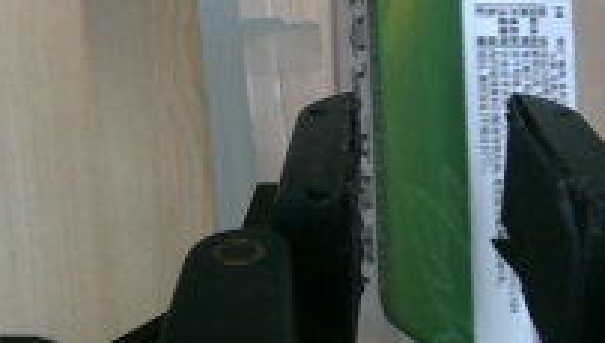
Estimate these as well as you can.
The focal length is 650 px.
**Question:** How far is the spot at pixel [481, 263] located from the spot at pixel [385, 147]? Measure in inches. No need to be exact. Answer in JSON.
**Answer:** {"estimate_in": 2}

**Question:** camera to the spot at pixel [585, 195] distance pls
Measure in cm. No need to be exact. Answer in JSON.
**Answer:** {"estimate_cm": 7}

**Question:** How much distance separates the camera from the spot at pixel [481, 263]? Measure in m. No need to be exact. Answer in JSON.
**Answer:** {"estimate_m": 0.14}

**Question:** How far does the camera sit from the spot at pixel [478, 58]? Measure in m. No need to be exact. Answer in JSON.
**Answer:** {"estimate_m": 0.14}

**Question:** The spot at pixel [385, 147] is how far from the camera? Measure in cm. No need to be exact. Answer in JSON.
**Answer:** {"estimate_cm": 19}

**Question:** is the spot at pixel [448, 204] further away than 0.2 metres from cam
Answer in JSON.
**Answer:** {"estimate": false}

